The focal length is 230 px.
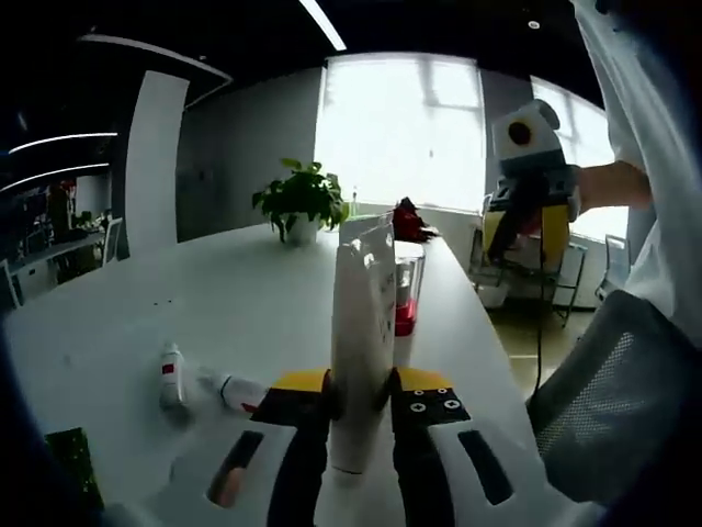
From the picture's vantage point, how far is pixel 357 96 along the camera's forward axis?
2.091 meters

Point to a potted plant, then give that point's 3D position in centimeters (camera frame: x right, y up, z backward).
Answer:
(301, 198), at (-20.3, 24.2, -82.4)

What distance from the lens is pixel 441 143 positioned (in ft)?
6.694

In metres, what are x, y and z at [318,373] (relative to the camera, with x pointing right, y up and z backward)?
(-0.018, -0.055, -0.106)

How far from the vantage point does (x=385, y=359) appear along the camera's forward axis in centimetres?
9.5

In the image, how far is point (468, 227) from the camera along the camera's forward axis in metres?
2.157

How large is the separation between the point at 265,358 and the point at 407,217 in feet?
3.133

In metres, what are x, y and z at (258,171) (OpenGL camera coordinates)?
(-1.169, 1.098, -2.466)

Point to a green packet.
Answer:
(68, 467)

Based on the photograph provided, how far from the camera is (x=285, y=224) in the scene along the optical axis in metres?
0.851

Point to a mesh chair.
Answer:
(614, 395)

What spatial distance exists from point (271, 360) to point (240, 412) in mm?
90

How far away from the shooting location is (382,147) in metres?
2.203

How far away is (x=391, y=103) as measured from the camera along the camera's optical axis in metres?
2.038

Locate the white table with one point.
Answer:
[132,318]

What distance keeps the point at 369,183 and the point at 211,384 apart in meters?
2.382

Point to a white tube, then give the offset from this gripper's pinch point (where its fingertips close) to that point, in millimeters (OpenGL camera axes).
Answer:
(363, 318), offset (5, 30, 41)

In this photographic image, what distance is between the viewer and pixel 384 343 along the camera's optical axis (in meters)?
0.092

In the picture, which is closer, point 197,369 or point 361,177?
point 197,369

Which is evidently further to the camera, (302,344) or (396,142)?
(396,142)

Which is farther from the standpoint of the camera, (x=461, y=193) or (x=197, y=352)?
(x=461, y=193)

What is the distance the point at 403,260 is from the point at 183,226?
3.963 meters
